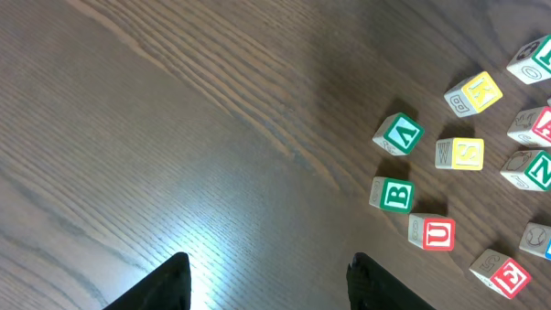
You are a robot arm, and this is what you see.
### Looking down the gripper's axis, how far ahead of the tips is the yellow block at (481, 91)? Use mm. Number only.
213

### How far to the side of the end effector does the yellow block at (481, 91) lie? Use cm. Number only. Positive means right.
20.5

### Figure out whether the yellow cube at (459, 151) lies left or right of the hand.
right

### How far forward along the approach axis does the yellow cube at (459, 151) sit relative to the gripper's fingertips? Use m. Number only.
0.188

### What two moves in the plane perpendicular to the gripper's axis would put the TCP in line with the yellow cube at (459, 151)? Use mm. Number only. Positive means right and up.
[184, -40]

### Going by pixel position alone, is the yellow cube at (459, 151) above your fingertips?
yes

